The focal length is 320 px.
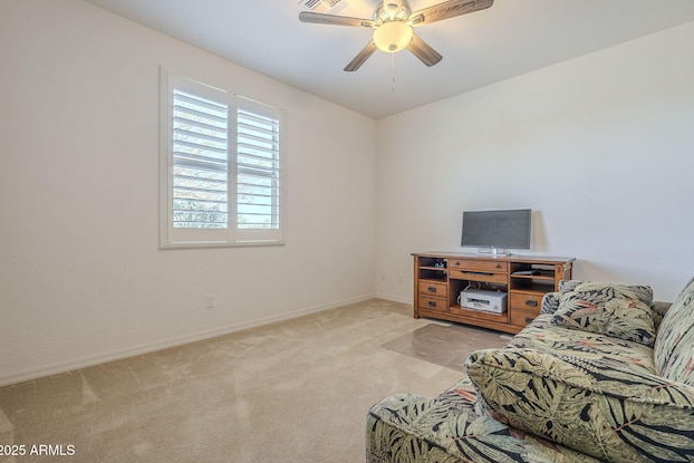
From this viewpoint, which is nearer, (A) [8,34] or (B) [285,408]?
(B) [285,408]

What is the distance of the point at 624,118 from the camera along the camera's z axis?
3003mm

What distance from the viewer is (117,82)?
8.81ft

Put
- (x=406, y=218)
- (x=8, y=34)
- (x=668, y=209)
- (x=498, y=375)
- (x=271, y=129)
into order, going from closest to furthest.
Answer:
(x=498, y=375)
(x=8, y=34)
(x=668, y=209)
(x=271, y=129)
(x=406, y=218)

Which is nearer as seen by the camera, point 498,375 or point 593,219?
point 498,375

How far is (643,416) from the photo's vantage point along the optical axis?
560 mm

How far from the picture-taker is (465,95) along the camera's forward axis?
405 centimetres

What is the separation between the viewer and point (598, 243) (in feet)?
10.3

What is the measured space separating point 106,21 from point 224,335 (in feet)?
9.62

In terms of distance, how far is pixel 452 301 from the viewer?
3.68 meters

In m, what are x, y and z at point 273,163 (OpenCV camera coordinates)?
(-0.86, -0.80, 3.75)

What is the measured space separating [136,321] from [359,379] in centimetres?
199

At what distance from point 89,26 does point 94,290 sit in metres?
2.10

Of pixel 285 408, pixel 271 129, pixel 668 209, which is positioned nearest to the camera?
pixel 285 408

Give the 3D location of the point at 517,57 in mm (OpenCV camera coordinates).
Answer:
(1729, -1766, 3211)

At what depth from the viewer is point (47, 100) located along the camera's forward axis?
239cm

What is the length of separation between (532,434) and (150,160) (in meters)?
3.24

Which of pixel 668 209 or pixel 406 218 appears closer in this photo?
pixel 668 209

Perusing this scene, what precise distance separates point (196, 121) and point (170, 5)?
921 millimetres

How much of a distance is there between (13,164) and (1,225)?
17.1 inches

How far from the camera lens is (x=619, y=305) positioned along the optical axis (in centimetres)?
182

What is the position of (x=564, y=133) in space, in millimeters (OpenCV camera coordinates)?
(2305, -1041, 3343)

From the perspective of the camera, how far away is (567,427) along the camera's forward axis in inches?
24.8
